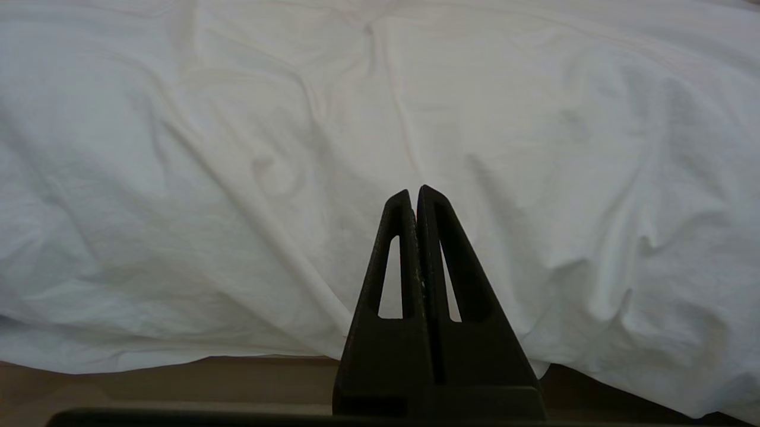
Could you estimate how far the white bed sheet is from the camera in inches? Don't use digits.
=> twelve inches
